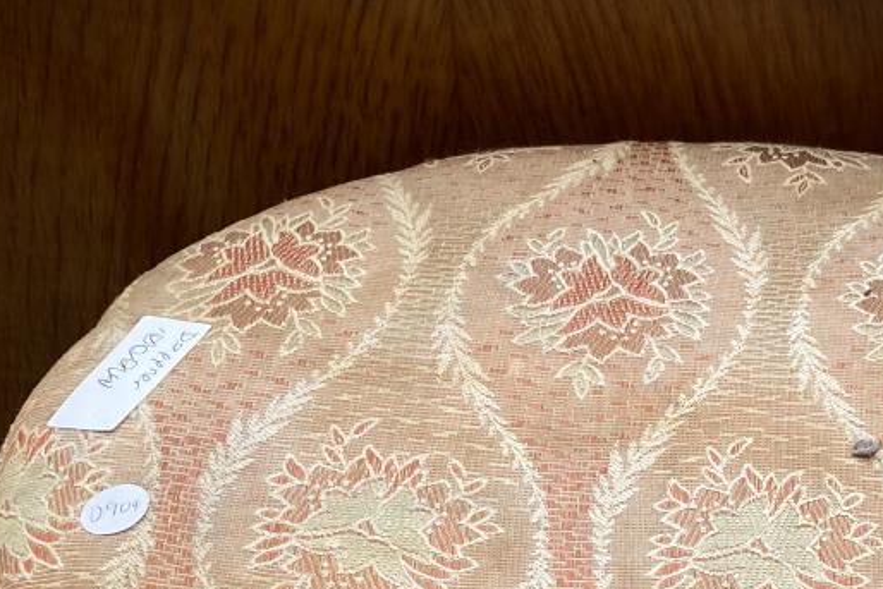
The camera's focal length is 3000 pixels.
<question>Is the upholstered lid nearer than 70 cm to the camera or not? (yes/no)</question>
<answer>No.</answer>
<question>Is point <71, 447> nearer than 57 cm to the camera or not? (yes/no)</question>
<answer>No.</answer>
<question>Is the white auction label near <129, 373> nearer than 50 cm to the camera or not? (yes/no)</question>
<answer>No.</answer>
